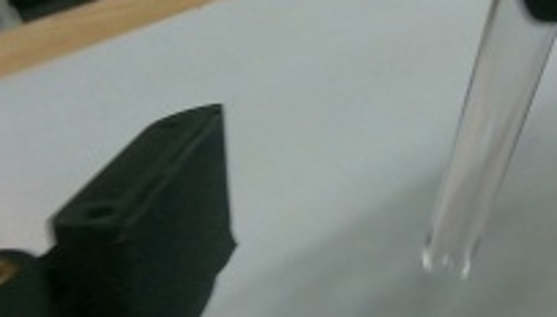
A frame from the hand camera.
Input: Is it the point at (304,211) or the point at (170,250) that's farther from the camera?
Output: The point at (304,211)
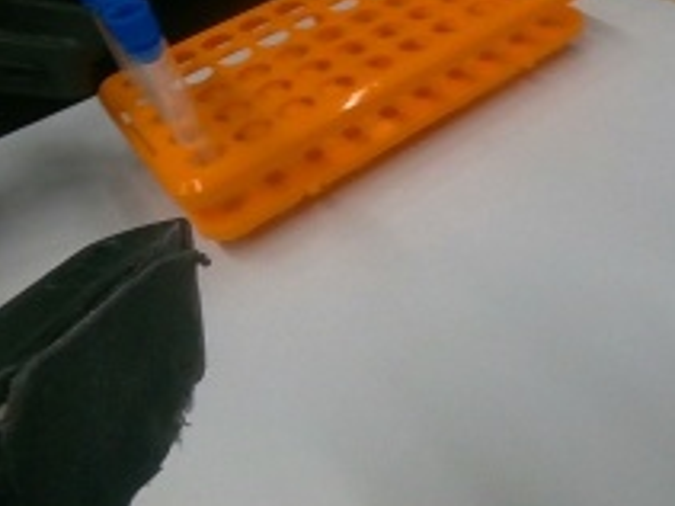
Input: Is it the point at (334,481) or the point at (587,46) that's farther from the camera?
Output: The point at (587,46)
